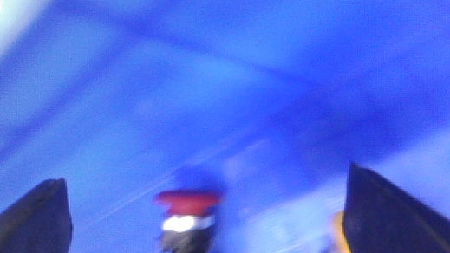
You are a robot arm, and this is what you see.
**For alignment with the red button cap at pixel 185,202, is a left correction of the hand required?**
yes

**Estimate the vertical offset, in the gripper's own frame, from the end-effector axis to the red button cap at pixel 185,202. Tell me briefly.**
The gripper should go 7.3 centimeters down.

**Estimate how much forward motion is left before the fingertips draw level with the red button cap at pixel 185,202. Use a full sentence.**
The remaining forward travel before the fingers are even with the red button cap at pixel 185,202 is 10.4 centimeters.

